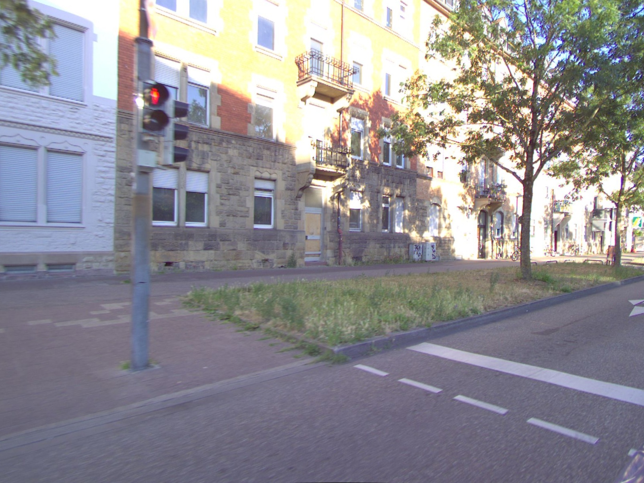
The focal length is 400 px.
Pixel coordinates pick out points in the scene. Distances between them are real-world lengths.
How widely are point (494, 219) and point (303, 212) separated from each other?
1774cm

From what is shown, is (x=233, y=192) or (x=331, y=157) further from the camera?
(x=331, y=157)

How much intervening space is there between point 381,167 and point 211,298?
46.6 ft

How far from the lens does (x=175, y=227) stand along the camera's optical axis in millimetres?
13920

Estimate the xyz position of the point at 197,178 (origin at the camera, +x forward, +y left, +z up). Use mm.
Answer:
(14673, 4503, 2179)

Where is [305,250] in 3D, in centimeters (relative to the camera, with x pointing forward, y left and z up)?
(1767, 70, -40)

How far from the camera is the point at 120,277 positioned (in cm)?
1193

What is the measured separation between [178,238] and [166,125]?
10.0 metres

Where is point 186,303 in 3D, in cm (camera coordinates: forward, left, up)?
(827, 274, -120)

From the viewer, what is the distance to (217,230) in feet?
48.9

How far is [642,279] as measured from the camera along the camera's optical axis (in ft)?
50.9

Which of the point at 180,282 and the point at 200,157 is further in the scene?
the point at 200,157

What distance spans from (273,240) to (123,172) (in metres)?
5.91

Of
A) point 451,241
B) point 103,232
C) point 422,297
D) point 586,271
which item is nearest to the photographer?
point 422,297

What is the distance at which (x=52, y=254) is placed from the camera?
11.8 metres

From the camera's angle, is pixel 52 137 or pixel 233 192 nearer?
pixel 52 137

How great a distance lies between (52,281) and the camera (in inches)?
424

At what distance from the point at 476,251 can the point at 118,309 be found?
80.1 ft

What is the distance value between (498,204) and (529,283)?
1824 cm

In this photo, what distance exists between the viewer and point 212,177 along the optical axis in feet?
48.6

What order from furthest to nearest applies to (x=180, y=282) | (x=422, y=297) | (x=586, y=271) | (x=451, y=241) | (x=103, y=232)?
1. (x=451, y=241)
2. (x=586, y=271)
3. (x=103, y=232)
4. (x=180, y=282)
5. (x=422, y=297)

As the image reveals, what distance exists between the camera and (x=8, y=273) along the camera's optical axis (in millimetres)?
11209

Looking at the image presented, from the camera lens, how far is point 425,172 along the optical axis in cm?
2329
